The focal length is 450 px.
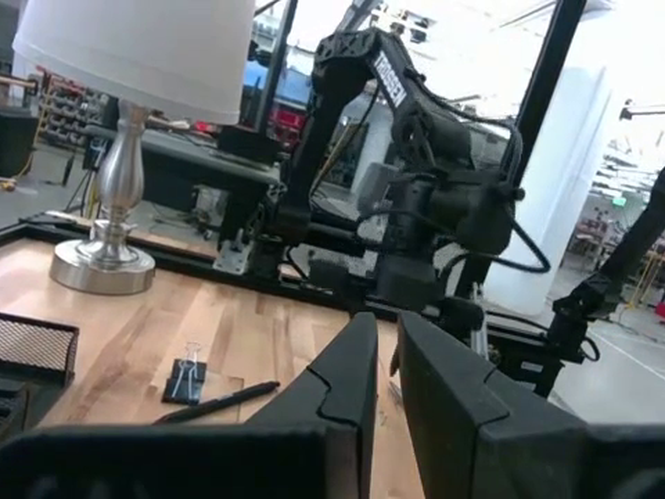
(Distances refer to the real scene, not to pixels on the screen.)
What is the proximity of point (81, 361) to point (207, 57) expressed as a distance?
34.6 centimetres

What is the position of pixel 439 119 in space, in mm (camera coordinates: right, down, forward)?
(107, -128, 442)

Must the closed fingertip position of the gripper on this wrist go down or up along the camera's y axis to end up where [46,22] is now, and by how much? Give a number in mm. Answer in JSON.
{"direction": "up", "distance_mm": 250}

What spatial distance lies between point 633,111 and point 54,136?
5637mm

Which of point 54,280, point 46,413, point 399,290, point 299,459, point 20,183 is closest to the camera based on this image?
point 299,459

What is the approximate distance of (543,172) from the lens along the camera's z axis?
4.058 metres

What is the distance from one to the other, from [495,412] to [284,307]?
0.665 m

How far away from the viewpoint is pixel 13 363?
0.385 meters

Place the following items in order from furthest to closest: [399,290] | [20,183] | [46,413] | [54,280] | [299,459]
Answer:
[20,183]
[54,280]
[399,290]
[46,413]
[299,459]

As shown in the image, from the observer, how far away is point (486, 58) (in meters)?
4.840

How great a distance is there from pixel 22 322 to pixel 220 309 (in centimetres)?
26.3

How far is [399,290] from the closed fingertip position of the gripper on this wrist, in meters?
0.352

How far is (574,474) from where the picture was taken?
3.7 centimetres

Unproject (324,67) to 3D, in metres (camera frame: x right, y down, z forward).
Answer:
(-0.010, -0.254, 0.627)

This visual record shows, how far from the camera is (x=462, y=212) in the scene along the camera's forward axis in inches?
16.64

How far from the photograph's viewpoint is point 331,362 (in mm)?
76

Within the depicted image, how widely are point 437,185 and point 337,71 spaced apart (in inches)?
11.05

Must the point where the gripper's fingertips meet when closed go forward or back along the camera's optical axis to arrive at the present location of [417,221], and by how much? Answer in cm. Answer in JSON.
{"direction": "forward", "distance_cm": 33.2}

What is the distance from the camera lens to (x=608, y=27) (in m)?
3.792

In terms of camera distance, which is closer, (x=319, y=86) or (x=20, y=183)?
(x=319, y=86)

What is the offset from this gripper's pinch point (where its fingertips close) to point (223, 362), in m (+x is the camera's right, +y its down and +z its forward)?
(-0.136, 0.108, 0.401)

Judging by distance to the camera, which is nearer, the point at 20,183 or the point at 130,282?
the point at 130,282

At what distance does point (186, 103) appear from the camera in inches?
19.95

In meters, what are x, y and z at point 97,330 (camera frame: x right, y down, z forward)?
(-0.259, 0.090, 0.502)

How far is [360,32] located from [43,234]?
1.825 ft

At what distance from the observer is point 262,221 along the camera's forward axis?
2.403 ft

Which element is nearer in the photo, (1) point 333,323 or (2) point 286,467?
(2) point 286,467
